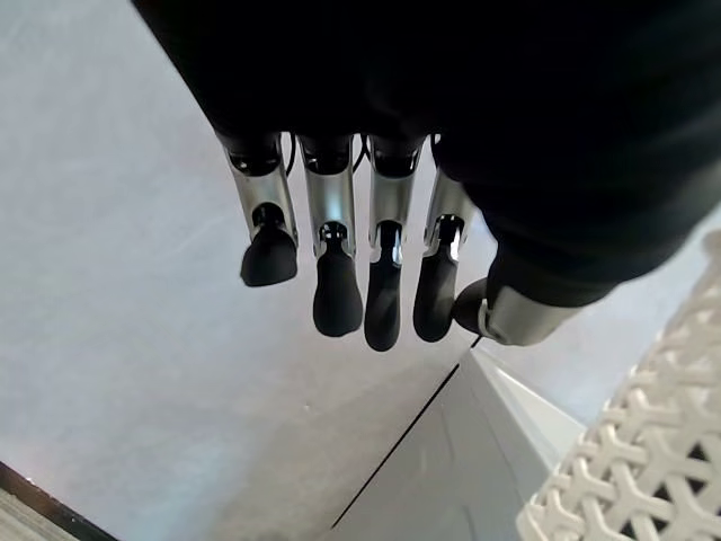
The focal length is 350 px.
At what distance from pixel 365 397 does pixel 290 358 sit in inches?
5.13

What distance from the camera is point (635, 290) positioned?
1.749ft

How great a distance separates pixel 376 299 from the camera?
0.148m

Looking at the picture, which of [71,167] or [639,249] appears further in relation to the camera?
[71,167]

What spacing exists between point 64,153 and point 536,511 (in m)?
0.673

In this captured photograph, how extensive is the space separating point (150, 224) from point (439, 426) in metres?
0.495

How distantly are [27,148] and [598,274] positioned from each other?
2.307ft

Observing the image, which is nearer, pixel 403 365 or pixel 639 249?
pixel 639 249

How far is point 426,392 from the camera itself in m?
0.545

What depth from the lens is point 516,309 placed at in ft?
0.378

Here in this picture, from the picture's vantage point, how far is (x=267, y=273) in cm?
12.5

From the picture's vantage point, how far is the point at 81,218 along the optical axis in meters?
0.502

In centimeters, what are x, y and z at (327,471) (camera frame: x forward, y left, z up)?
(55.1, 6.4, -28.2)

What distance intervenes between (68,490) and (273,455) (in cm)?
32.3

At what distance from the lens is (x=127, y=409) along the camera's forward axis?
531mm

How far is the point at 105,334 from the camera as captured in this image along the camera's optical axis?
0.519m

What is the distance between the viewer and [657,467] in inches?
4.76

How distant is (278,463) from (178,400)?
7.11 inches

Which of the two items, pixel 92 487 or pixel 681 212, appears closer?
pixel 681 212

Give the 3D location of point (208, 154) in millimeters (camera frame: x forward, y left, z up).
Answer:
(499, 226, 195)

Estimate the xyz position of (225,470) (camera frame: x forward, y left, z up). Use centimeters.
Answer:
(54.5, 22.0, -27.7)
